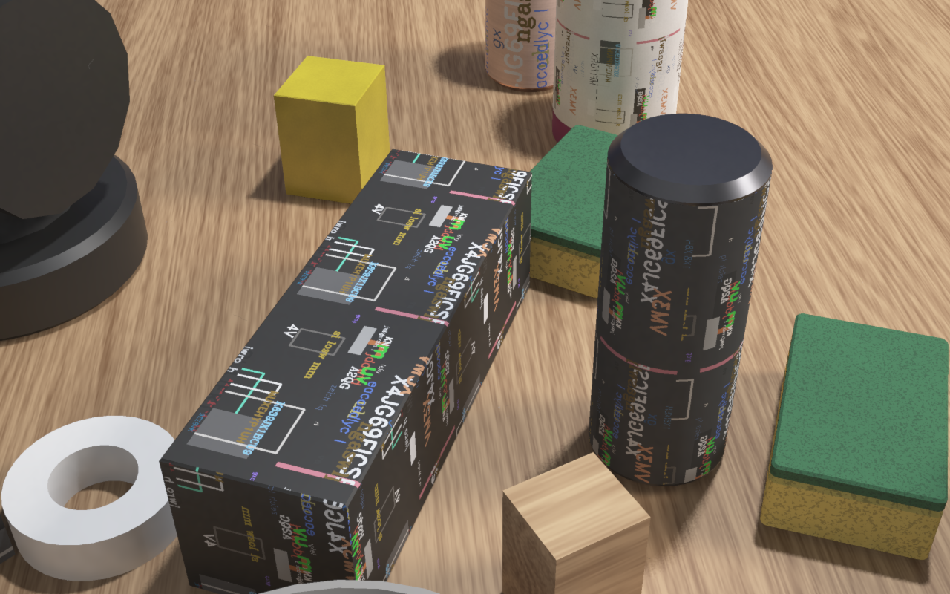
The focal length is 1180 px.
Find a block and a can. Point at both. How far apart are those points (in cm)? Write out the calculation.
Block: at (573, 533), depth ~ 36.3 cm
Can: at (674, 293), depth ~ 38.5 cm
Gap across the image ~ 8.1 cm
Depth gap = 38.5 - 36.3 = 2.2 cm
Distance = sqrt(gap across the image**2 + depth gap**2) = sqrt(8.1**2 + 2.2**2) = 8.4 cm
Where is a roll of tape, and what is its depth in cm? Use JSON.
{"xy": [101, 529], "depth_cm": 40.7}
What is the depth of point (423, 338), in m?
0.418
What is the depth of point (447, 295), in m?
0.437
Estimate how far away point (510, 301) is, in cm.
51.3
